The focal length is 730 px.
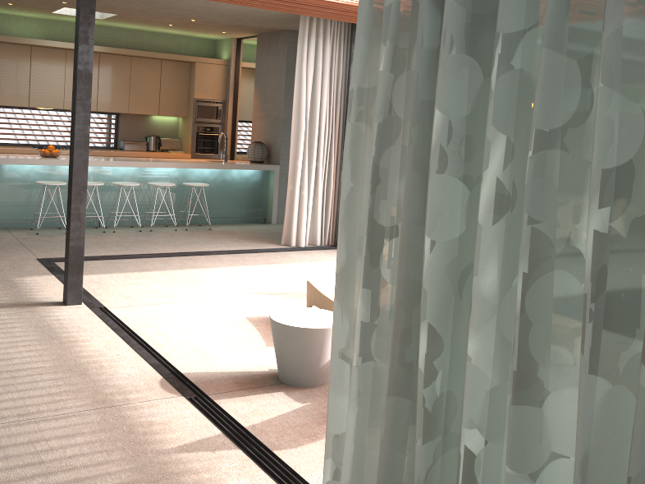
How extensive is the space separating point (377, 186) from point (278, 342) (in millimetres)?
2532

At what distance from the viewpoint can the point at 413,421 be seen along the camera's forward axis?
206 centimetres

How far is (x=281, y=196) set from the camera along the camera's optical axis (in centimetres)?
1108

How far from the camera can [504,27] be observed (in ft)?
5.52

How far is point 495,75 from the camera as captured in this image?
1.70 meters

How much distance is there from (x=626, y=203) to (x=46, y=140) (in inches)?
456

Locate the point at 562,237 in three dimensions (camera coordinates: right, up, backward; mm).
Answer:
(534, 12, -1633)

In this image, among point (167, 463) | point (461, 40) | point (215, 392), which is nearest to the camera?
point (461, 40)

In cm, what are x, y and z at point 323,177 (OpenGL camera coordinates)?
(2, 83, -932)

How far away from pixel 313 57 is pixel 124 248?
10.8ft

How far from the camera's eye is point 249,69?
12.9 meters

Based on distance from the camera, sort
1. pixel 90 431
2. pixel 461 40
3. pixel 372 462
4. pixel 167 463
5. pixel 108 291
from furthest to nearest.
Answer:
pixel 108 291 > pixel 90 431 > pixel 167 463 > pixel 372 462 > pixel 461 40

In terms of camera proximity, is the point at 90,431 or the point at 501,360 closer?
the point at 501,360

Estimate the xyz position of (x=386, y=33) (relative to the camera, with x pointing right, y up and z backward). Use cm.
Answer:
(19, 60, -206)

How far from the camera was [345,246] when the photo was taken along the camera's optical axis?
2.23 m

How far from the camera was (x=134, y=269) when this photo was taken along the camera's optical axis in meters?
7.39

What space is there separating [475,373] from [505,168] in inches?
19.9

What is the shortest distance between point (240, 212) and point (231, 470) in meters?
7.73

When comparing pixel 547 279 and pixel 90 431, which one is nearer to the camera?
pixel 547 279

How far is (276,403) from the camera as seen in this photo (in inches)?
168

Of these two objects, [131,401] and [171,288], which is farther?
[171,288]

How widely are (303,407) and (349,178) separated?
91.1 inches

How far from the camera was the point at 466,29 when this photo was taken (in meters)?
1.76
